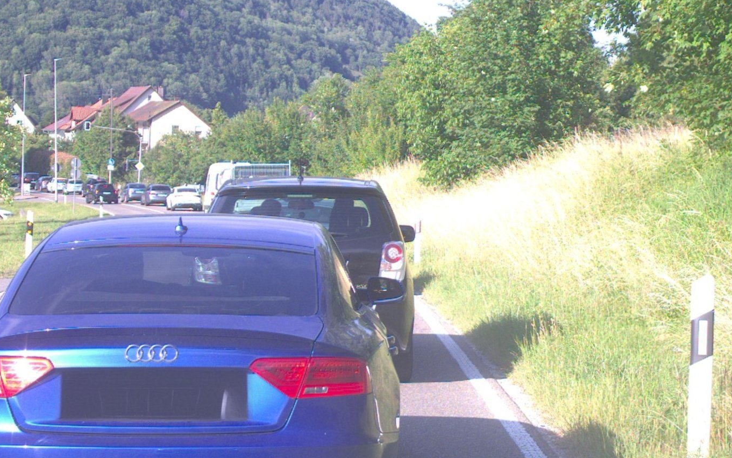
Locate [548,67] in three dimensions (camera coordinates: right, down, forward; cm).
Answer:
(565, -498, 5705)

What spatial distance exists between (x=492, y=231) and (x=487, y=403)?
22942mm

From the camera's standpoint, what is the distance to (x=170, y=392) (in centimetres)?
658

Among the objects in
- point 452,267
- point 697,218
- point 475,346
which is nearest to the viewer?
point 475,346

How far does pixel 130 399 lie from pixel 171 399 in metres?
0.15

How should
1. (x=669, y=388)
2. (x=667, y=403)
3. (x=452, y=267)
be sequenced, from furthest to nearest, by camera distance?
1. (x=452, y=267)
2. (x=669, y=388)
3. (x=667, y=403)

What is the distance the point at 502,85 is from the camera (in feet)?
189

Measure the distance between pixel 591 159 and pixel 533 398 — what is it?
35.6 metres

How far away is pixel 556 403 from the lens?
41.8 feet

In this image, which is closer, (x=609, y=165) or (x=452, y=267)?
(x=452, y=267)

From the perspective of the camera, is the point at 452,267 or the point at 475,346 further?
the point at 452,267

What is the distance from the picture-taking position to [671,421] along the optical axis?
1059 centimetres

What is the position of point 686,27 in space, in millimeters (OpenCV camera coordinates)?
(4598, -2865, 26373)

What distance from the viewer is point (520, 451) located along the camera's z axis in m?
10.7

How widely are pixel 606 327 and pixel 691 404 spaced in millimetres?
5092

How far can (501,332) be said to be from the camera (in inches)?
702

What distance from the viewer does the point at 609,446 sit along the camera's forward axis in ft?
34.4

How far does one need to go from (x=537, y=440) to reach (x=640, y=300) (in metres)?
8.80

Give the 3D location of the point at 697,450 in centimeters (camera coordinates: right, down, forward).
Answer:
(192, 127, 1068)

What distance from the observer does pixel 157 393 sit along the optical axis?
6.61 metres

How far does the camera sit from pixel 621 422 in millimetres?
10851

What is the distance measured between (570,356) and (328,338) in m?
7.19
